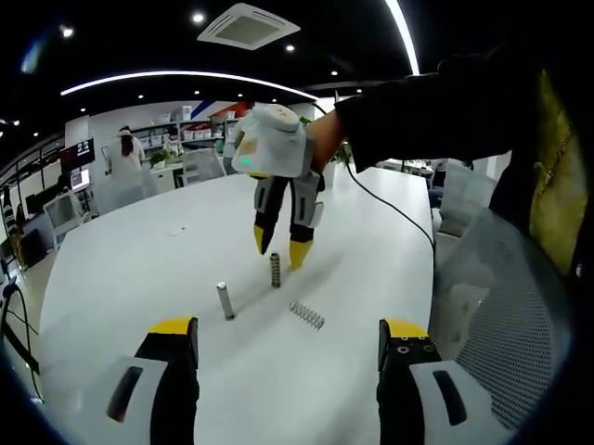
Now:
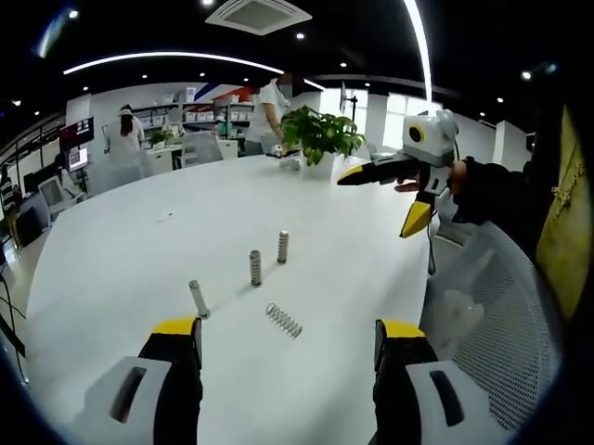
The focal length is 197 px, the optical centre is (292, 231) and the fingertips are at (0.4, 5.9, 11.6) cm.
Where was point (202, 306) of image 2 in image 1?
[228, 307]
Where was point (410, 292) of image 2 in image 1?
[420, 286]
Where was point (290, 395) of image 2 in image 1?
[313, 391]
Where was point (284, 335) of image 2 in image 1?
[308, 328]
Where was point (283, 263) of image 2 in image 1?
[299, 266]
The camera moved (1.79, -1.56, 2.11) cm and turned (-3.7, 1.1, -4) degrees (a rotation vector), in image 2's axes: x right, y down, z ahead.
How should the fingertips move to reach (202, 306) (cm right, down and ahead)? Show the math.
Same point in image 1: (228, 307)
Lens distortion: too large to triangulate
Estimated depth ~ 20.9 cm
Right of the camera ~ -10.9 cm
Down from the camera ~ 9.1 cm
Offset = (right, down, depth) - fingertips = (-10.9, 9.1, 20.9) - (0.4, 5.9, 11.6) = (-11.3, 3.2, 9.3) cm
Is that point where the fingertips would close? no
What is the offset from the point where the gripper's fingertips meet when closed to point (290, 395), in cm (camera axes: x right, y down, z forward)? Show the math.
Same point in image 1: (313, 391)
Lens distortion: too large to triangulate
Estimated depth ~ 14.5 cm
Right of the camera ~ -0.2 cm
Down from the camera ~ 16.4 cm
Offset = (right, down, depth) - fingertips = (-0.2, 16.4, 14.5) - (0.4, 5.9, 11.6) = (-0.6, 10.5, 2.9) cm
Is that point where the fingertips would close? no
